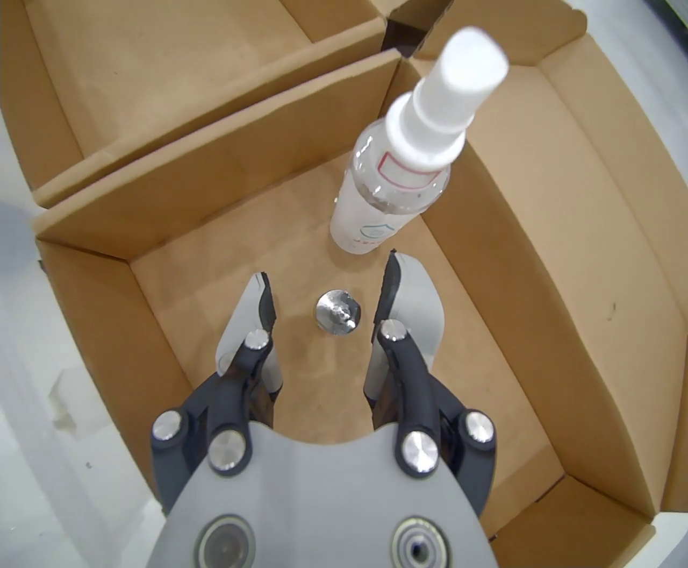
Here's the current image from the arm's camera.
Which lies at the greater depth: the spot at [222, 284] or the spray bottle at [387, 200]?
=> The spot at [222, 284]
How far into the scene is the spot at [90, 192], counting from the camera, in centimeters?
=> 11.8 centimetres
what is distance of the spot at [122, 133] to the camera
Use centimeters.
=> 18.7 centimetres
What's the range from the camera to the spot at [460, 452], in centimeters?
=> 6.3 centimetres
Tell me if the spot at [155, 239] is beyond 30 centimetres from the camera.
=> No
